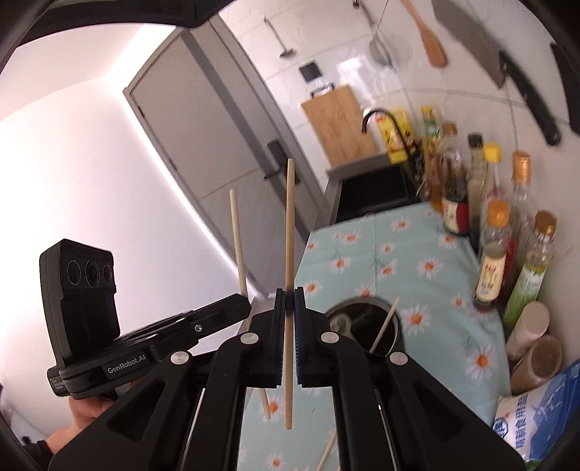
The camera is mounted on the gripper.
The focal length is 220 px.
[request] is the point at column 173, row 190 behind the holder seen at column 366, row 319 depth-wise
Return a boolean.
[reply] true
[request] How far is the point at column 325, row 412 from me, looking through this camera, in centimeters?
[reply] 28.1 cm
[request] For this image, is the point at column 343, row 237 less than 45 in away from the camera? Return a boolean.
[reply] true
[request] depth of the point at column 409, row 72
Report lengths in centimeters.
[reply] 53.4 cm
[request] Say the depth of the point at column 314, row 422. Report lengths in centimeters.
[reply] 27.1 cm
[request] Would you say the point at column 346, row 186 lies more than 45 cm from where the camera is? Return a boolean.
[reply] true
